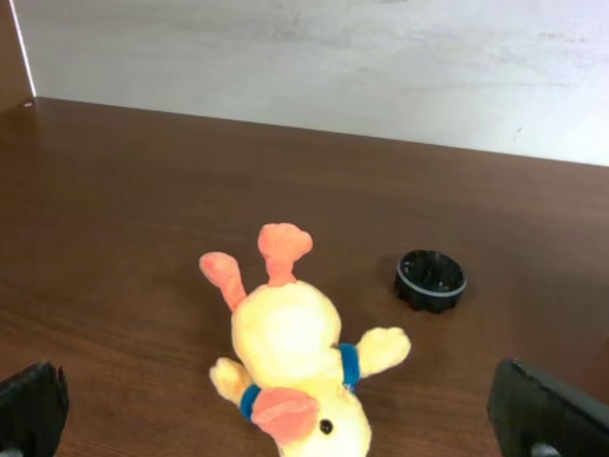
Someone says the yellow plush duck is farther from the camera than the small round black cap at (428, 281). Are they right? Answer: No.
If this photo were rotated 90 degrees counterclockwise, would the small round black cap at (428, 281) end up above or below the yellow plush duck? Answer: Above.
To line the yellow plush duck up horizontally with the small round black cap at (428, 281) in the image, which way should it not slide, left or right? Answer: Left.
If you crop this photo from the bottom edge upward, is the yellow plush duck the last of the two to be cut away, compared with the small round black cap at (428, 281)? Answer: No.
